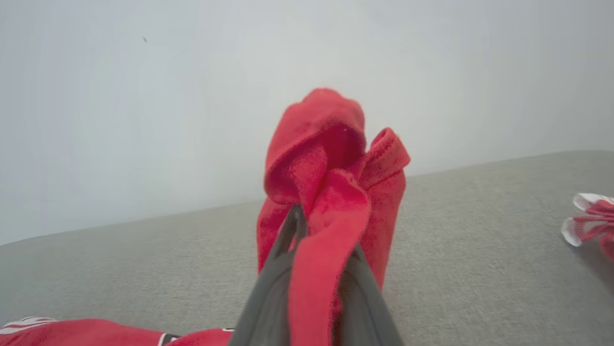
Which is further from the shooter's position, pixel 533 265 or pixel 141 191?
pixel 141 191

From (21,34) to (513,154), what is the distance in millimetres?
824

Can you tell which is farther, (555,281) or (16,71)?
(16,71)

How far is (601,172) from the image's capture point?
11.08 inches

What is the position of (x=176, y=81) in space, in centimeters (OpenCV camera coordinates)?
(-20.8, -14.7, 50.8)

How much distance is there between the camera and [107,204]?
64.0 cm

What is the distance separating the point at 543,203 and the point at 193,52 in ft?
1.616

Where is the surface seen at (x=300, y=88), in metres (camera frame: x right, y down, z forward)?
(-0.009, -0.130, 0.480)

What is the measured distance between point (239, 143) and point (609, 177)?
1.602 ft

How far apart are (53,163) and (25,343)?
20.94 inches

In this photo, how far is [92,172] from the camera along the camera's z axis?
612mm

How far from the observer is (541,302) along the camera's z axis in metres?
0.173

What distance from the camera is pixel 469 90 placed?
1.435 feet

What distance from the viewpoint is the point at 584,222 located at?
18.7 centimetres

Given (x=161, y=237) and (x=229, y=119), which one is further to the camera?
(x=229, y=119)

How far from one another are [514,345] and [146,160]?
0.597 meters

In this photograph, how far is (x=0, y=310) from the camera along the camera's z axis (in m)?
0.297

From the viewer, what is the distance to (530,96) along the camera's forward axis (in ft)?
1.394

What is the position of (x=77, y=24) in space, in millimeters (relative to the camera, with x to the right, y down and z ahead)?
(-359, -234, 494)

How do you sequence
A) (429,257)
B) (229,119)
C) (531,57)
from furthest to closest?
(229,119)
(531,57)
(429,257)

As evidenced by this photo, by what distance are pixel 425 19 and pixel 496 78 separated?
133 mm

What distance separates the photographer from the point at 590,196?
0.195 meters

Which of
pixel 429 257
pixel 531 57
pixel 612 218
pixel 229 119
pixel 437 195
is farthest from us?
pixel 229 119
